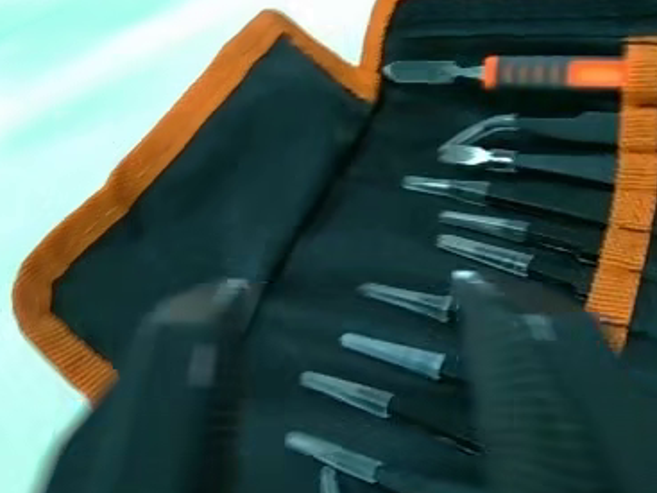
For this image, determine the depth of point [273, 58].
8.8 inches
is the tweezers located at [428, 307] further away than 4.1 inches from cam
Yes or no?
yes
What is the distance between the camera and the orange handle located at [552, 72]?
8.1 inches
distance camera point [253, 187]
8.1 inches
Compare the depth of point [391, 355] and point [584, 391]; which is closer to the camera?
point [584, 391]
ok so point [292, 343] and point [351, 174], which one is further away from the camera in this shot
point [351, 174]
Distance of point [290, 395] from camera < 4 inches? Yes or no?
no
